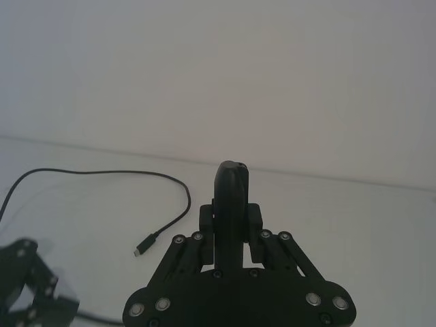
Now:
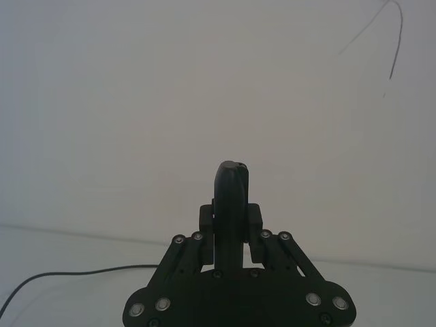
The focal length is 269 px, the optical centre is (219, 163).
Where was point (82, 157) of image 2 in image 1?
[69, 65]
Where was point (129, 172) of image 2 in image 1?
[120, 84]
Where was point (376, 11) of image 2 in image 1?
out of view
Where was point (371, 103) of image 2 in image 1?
[365, 23]
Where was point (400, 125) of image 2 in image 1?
[388, 47]
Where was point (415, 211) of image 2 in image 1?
[386, 133]
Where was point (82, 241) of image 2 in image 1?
[74, 151]
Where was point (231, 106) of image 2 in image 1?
[226, 17]
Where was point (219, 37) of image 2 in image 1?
out of view
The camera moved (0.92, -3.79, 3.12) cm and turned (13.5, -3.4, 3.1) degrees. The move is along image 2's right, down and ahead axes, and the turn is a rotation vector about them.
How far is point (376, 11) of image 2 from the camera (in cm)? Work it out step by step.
Match in image 1: out of view, so can't triangulate
Estimated depth ≈ 37.4 cm
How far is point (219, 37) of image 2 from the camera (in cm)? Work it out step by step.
Match in image 1: out of view, so can't triangulate
Estimated depth ≈ 42.6 cm
